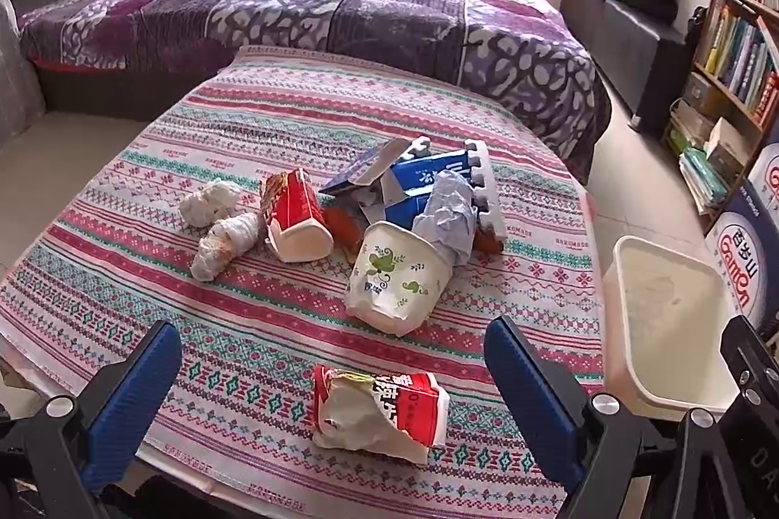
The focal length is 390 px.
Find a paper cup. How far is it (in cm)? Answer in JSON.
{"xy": [398, 280], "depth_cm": 29.4}
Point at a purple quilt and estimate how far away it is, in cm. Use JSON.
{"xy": [480, 33], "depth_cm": 63.4}
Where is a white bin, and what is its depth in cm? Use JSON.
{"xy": [650, 291], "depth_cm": 39.9}
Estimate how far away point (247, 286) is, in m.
0.326
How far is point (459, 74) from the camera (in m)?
0.660
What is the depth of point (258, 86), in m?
0.592
